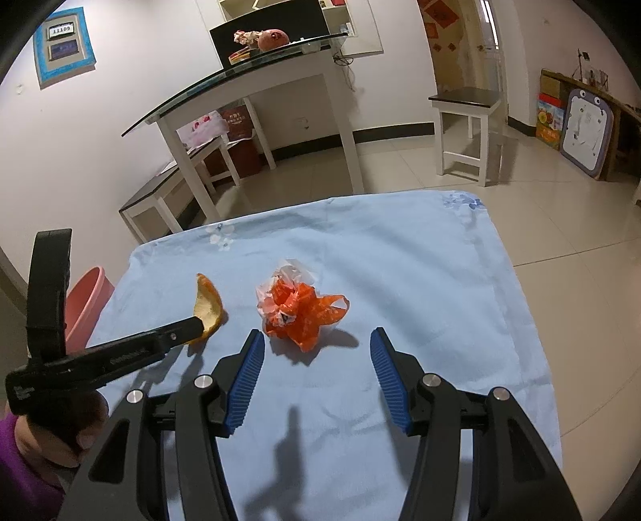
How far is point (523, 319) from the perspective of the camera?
130mm

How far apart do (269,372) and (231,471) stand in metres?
0.081

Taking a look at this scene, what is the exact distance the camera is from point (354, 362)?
0.508ft

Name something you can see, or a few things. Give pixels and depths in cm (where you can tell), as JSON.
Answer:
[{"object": "pink bin", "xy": [86, 304]}, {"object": "tall white glass-topped table", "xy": [256, 83]}, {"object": "peel", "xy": [208, 301], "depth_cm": 21.3}, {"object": "stool", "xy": [467, 97], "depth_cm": 84.1}]

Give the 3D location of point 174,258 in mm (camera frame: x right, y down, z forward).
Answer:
(-208, -20, 312)

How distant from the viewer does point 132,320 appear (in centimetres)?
25.3

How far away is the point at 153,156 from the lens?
1197mm

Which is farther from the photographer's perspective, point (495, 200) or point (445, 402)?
point (495, 200)

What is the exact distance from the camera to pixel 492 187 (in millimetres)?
1010

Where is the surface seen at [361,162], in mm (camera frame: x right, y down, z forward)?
(279, -726, 1502)

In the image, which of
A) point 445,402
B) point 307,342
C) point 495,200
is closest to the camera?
point 445,402

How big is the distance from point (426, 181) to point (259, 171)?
4.218 ft

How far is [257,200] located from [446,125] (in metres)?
1.798

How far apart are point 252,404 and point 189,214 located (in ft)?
5.751

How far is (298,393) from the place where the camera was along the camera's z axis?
0.150 metres

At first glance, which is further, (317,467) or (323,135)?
(323,135)

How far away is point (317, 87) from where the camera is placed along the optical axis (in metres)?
1.451

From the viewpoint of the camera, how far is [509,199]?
920 mm
